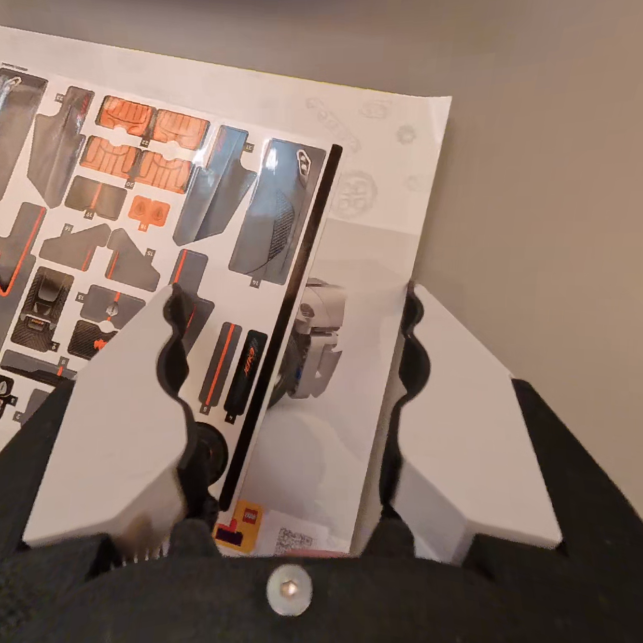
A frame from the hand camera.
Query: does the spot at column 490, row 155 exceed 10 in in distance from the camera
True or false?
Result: false
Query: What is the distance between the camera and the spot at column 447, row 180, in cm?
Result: It's roughly 15.9 cm from the lens.
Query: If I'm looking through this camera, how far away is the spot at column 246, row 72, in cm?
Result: Approximately 16.6 cm.
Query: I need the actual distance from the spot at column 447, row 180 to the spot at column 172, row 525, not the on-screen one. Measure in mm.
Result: Just about 151 mm.
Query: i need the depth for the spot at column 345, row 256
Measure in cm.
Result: 15.5 cm or so.
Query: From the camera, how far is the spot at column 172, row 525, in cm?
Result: The camera is 6.8 cm from the spot at column 172, row 525.
